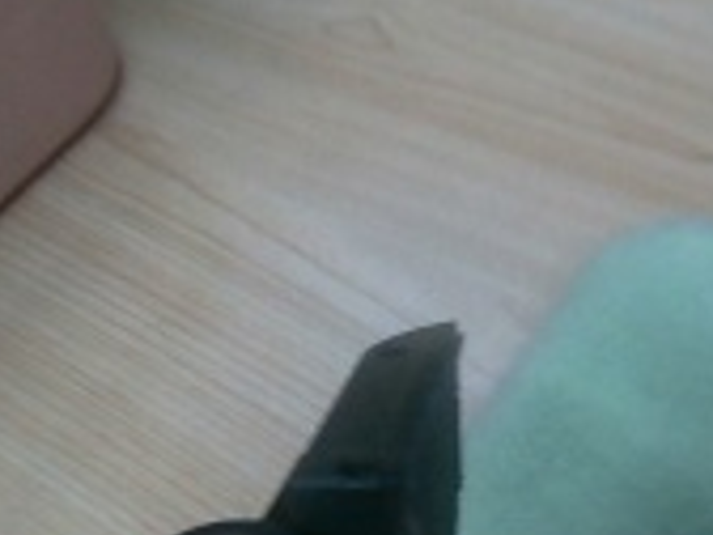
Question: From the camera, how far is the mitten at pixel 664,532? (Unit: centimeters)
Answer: Roughly 14cm.

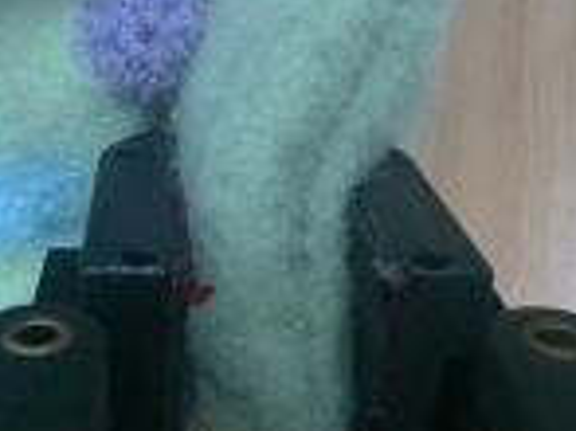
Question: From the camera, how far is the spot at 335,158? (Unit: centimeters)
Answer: Roughly 9cm.

